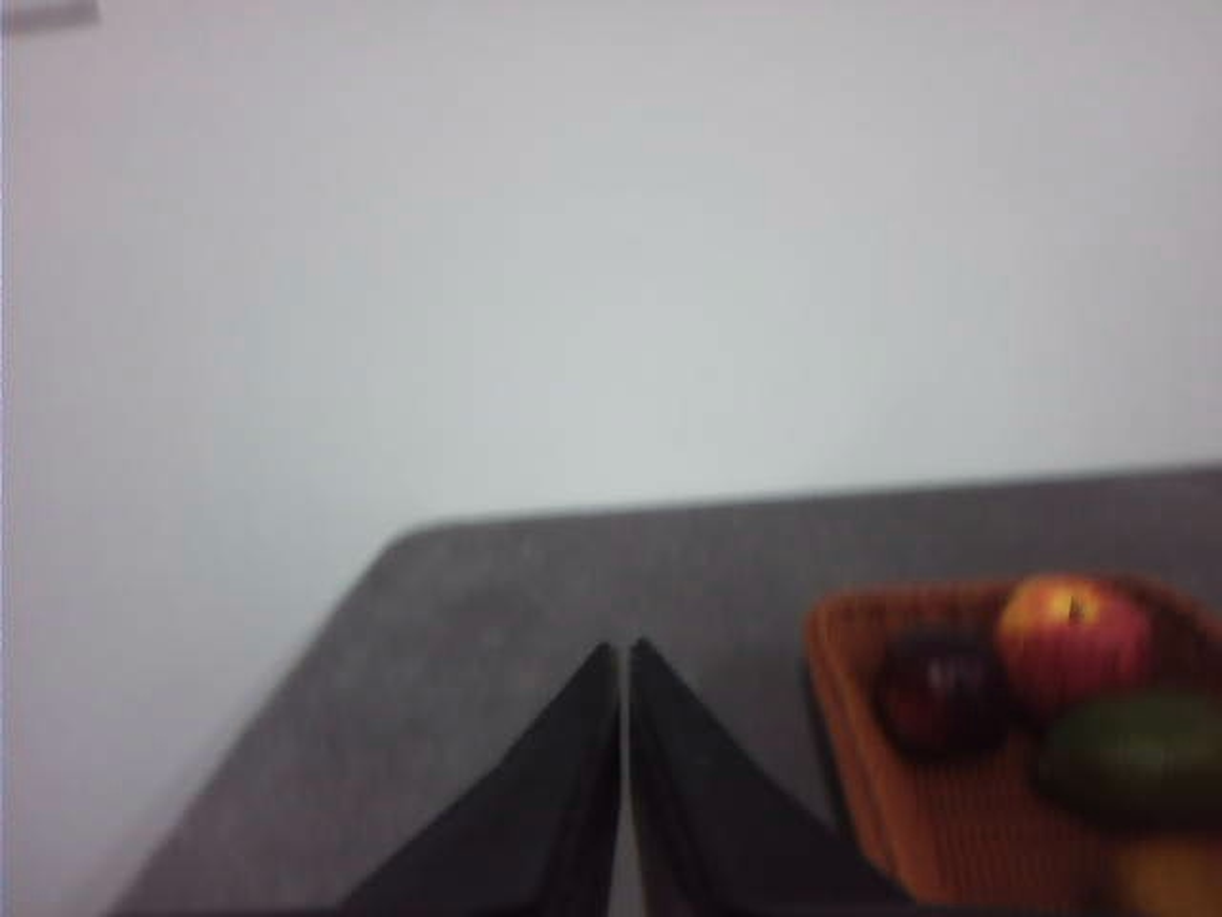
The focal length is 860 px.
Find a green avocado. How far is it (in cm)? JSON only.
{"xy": [1131, 759], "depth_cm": 35.1}
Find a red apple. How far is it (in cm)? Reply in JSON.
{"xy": [1072, 639], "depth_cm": 39.8}
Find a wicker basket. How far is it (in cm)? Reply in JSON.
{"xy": [965, 831], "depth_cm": 37.7}
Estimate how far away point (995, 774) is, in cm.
40.5
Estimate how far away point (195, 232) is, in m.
0.696
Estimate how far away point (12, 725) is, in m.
0.854
